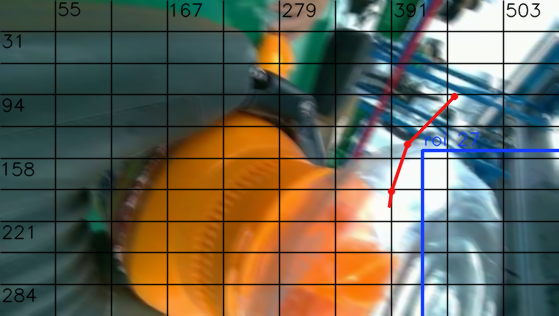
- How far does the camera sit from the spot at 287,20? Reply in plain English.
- The camera sees the spot at 287,20 at a depth of 444 millimetres.
